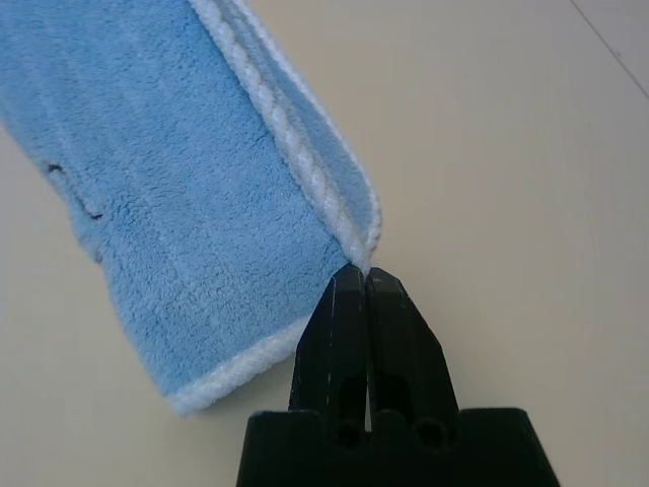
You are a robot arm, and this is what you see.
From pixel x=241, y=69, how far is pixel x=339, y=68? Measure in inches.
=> Approximately 3.2 in
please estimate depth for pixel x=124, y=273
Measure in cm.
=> Approximately 13.7 cm
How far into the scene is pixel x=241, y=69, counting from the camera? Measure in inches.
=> Approximately 6.0 in
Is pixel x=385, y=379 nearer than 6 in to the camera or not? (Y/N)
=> Y
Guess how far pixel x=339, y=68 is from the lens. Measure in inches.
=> Approximately 8.6 in
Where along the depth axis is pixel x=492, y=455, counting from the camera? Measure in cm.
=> Approximately 5.9 cm
